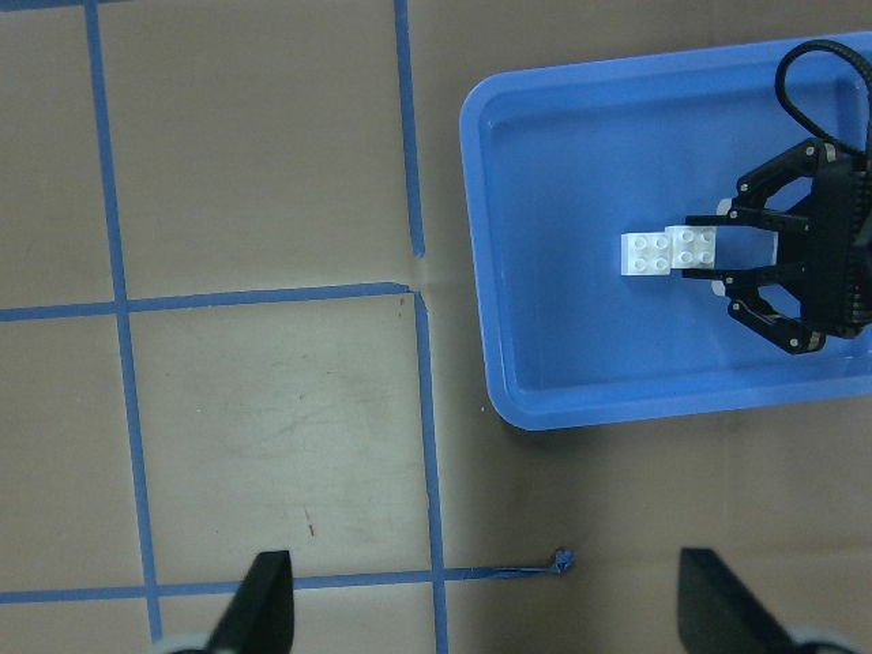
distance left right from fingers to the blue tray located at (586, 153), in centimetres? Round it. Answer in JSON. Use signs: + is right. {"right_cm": 10}
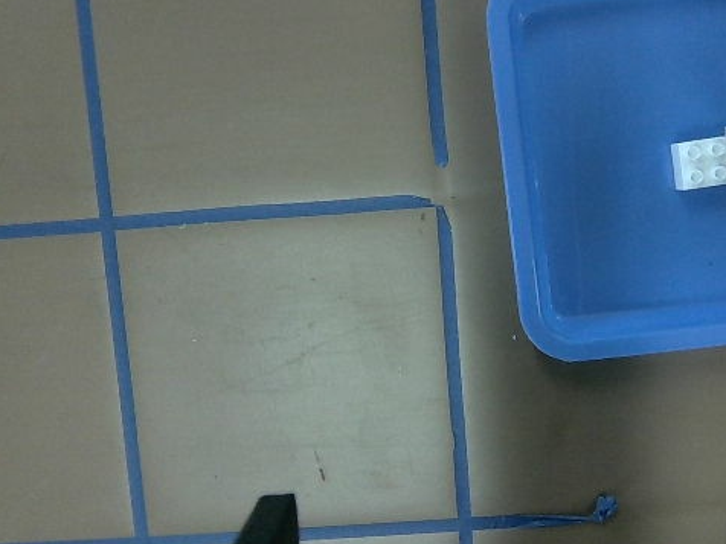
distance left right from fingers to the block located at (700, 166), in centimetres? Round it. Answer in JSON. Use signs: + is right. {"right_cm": 14}
